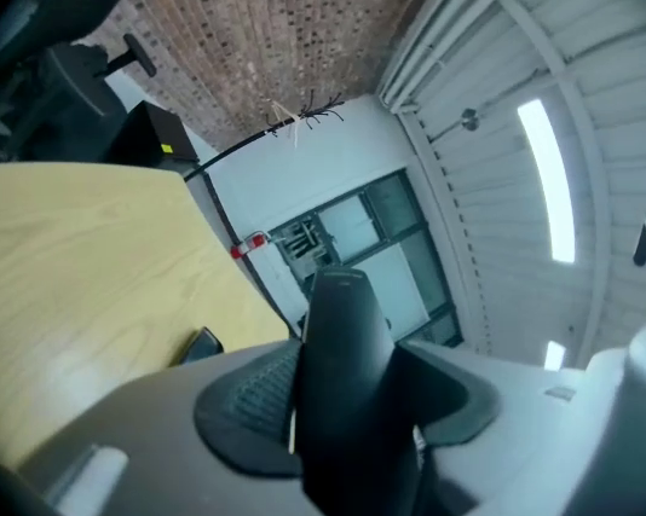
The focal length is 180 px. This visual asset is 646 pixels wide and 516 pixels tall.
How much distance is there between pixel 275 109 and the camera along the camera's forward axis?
129.9cm

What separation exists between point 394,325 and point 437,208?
197.5 cm

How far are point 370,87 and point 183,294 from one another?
9.171ft

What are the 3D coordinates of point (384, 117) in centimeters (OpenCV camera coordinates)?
(78.1, -191.4, 200.0)

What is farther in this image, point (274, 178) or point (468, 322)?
point (468, 322)

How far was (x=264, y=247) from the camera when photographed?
221.8cm

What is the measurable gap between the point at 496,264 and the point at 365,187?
6.873 ft

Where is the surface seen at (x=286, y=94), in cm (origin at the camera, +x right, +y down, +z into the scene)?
(-41.7, -163.6, 146.0)

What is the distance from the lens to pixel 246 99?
1.313 metres

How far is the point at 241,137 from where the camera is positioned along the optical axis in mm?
1851

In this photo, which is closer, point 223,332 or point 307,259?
point 223,332

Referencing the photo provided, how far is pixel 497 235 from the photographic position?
1.564 metres

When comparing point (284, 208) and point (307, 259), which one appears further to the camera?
point (307, 259)

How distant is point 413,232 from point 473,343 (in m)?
2.431

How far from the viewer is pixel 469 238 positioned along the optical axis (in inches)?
81.82

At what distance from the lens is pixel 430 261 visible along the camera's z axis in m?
2.665

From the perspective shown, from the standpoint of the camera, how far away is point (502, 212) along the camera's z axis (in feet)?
4.514

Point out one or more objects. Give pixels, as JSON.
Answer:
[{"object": "handset", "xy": [347, 363]}]
